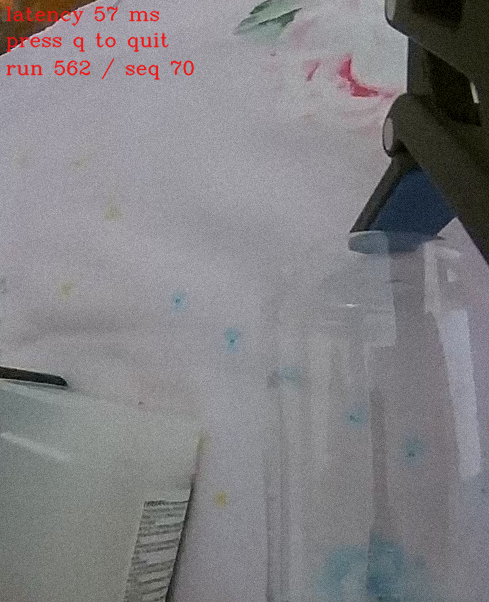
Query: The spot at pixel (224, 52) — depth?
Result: 207 mm
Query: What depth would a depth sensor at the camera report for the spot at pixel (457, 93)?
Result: 89 mm
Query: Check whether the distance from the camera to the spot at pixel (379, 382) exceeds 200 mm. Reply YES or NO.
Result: NO
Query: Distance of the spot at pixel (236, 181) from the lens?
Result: 189 mm
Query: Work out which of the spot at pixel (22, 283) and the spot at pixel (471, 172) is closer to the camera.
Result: the spot at pixel (471, 172)
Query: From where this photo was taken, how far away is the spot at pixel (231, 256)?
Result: 183 mm
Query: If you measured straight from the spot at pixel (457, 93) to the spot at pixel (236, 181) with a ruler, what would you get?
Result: 106 mm
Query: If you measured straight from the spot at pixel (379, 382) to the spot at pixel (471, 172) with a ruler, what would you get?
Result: 56 mm
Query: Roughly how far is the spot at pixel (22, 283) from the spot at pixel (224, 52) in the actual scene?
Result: 120 mm
